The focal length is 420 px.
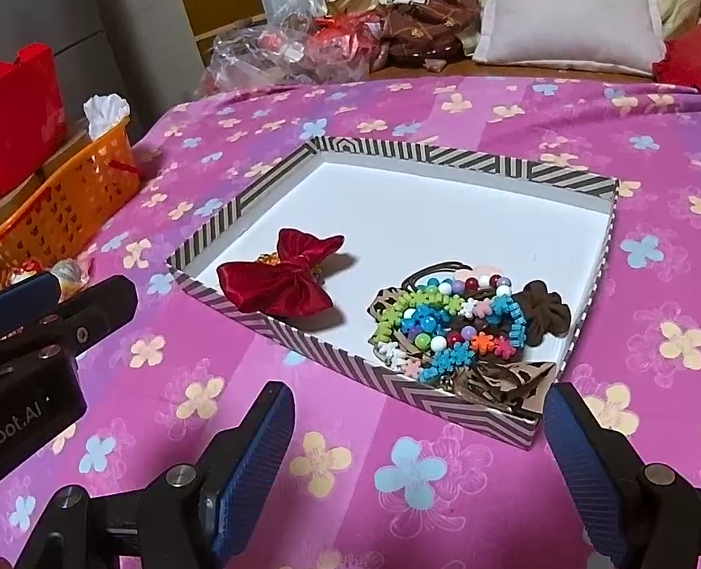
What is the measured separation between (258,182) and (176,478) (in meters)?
0.378

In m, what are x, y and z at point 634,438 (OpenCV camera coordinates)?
(0.152, 0.086, 0.182)

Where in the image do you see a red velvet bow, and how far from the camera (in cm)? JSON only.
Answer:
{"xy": [279, 274], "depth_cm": 30.5}

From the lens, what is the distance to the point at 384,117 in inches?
22.12

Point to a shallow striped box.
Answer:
(605,239)

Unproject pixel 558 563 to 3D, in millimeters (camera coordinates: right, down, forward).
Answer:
(94, 135, 152)

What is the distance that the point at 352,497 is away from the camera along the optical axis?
210mm

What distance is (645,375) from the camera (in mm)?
205

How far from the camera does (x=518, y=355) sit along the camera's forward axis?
24.1cm

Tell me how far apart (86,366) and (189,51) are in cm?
140.7

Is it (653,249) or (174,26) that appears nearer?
(653,249)

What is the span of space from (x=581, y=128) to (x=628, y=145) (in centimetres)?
6.1

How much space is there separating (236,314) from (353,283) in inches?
3.68

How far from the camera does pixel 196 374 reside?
12.05 inches

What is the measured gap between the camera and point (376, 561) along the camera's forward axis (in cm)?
18.1

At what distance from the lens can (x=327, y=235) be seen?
1.252 ft

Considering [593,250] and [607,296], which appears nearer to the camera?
[607,296]

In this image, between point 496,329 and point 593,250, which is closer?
point 496,329

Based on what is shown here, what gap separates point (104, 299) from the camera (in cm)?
14.2
